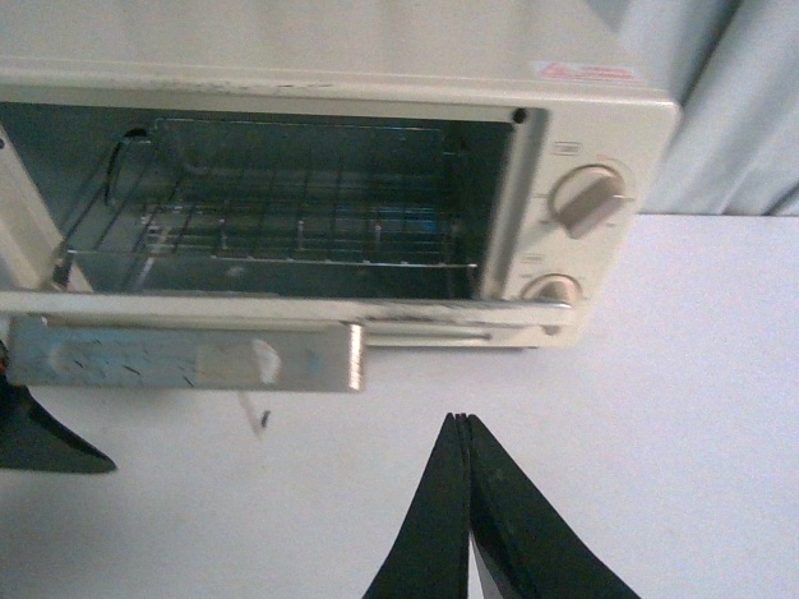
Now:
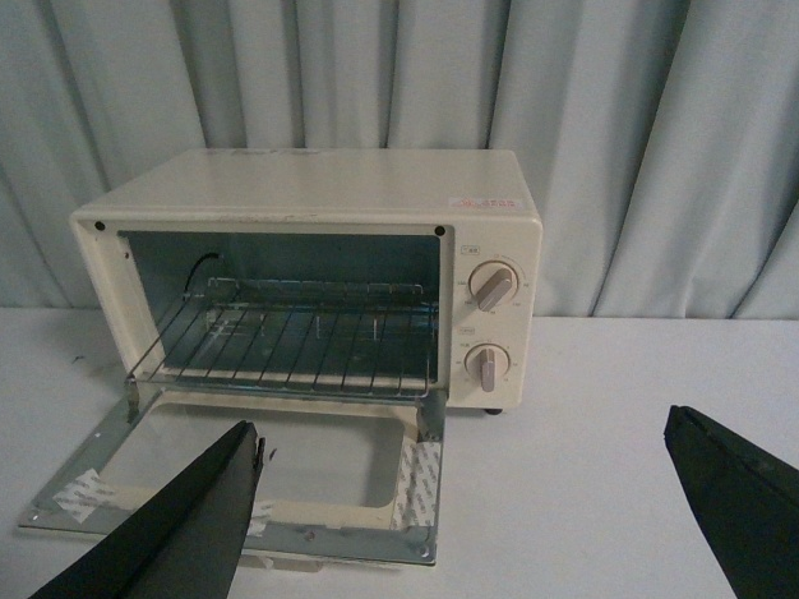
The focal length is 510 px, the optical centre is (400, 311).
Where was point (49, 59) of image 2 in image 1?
out of view
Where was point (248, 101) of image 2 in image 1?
out of view
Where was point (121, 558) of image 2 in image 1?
on the gripper
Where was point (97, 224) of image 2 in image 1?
out of view
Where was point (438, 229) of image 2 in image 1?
[517, 113]
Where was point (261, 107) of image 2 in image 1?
out of view
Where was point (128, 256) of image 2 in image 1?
[2, 143]
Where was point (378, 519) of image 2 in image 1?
hidden
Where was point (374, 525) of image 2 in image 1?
hidden
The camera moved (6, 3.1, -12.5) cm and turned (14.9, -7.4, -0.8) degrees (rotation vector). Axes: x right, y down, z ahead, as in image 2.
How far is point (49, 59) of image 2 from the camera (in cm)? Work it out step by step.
In image 1: out of view, so can't triangulate
Depth ~ 49.1 cm
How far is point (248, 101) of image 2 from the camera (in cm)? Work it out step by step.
In image 1: out of view, so can't triangulate
Depth ~ 50.8 cm
